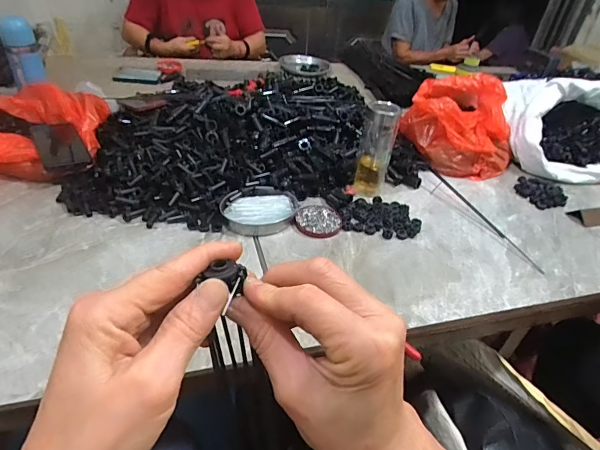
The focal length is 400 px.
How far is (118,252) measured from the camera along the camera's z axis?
59.8 centimetres

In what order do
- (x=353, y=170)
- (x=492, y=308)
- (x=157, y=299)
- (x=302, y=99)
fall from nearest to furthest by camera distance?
(x=157, y=299) → (x=492, y=308) → (x=353, y=170) → (x=302, y=99)

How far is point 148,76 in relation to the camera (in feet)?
3.759

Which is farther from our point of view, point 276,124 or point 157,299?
point 276,124

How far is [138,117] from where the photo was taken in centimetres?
86.3

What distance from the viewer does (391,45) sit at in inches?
73.44

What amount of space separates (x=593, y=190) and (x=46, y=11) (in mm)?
2071

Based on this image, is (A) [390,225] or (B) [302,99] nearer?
(A) [390,225]

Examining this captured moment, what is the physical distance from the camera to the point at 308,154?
0.805 meters

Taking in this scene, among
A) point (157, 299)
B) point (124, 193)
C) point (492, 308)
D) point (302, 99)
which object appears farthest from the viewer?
point (302, 99)

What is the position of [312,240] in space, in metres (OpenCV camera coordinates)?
(0.022, 0.026, 0.670)

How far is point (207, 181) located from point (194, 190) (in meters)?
0.028

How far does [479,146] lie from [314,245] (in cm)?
46.8

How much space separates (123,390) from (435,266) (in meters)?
0.559

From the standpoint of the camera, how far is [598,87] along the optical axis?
2.990 ft

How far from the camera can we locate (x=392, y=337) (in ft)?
0.621

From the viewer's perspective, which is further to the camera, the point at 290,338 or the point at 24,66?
the point at 24,66

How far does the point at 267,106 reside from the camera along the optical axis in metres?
0.904

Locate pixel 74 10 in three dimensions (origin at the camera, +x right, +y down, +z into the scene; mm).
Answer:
(-961, -914, 1709)

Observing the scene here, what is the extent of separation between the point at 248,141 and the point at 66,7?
147.7cm

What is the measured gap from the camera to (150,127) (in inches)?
32.74

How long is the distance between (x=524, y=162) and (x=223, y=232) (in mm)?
724

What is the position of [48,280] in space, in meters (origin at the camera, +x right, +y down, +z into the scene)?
(-0.337, 0.074, 0.536)
